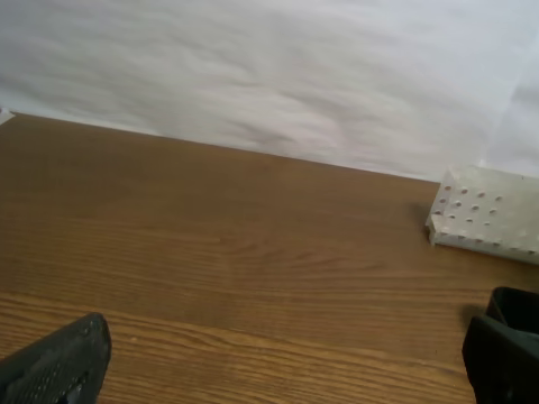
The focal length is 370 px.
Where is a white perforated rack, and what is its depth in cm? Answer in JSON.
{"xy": [520, 218], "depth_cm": 45.0}
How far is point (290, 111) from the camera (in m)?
0.589
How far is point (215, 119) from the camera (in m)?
0.600
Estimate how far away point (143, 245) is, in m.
0.387
